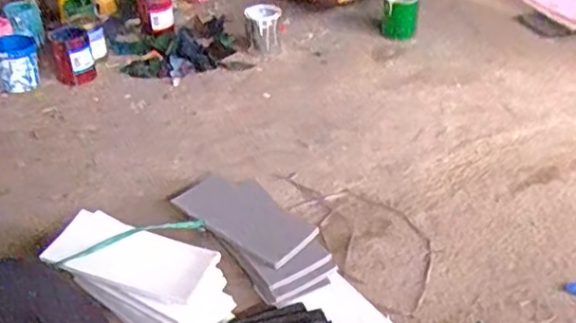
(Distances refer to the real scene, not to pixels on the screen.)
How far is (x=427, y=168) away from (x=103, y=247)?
708mm

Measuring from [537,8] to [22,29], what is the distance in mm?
1536

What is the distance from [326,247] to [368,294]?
0.11 m

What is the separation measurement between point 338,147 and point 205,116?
1.126ft

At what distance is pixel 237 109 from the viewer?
1.45 meters

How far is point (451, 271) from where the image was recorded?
1.04 metres

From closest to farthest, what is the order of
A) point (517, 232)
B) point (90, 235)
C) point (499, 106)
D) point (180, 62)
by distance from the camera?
1. point (90, 235)
2. point (517, 232)
3. point (499, 106)
4. point (180, 62)

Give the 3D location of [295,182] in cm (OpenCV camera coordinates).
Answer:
(1.5, 4.5, 124.3)

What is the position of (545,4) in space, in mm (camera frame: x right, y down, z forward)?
(782, -481, 1838)

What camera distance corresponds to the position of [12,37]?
1.45 meters

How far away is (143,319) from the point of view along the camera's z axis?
2.869ft

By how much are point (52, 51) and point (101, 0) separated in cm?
44.1

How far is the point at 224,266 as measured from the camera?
3.058ft

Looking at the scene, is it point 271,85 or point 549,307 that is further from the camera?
point 271,85

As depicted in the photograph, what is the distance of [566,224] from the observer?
111.9cm

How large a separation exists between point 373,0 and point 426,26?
6.93 inches

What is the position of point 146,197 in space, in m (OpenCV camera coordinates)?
(-0.297, 0.076, 1.193)

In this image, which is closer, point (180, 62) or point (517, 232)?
point (517, 232)

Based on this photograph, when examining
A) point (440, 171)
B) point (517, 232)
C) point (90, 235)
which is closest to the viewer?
point (90, 235)

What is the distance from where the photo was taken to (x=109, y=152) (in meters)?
1.30

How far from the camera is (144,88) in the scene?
60.88 inches

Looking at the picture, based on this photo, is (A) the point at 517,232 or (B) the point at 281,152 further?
(B) the point at 281,152

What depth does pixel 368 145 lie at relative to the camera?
134.2cm
